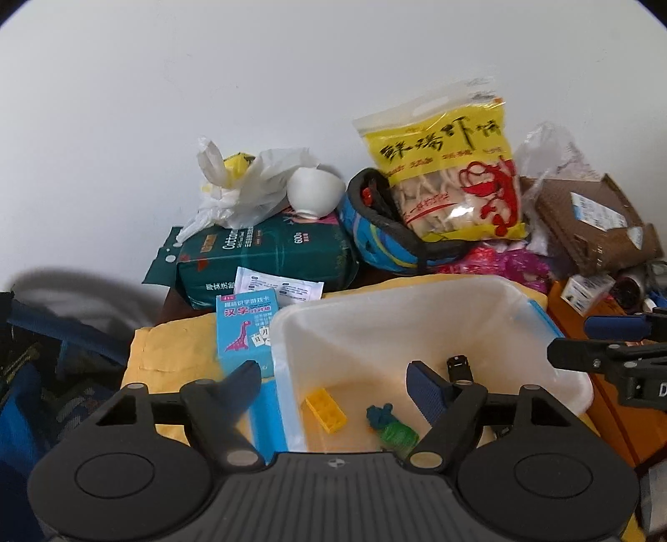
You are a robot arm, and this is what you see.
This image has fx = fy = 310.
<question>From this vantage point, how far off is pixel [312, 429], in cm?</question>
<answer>32.5</answer>
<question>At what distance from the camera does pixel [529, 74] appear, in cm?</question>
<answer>41.3</answer>
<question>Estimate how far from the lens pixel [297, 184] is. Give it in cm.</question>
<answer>46.5</answer>
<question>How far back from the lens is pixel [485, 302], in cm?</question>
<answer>33.5</answer>
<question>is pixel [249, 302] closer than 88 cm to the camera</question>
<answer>Yes</answer>
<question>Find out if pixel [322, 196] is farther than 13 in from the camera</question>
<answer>Yes</answer>
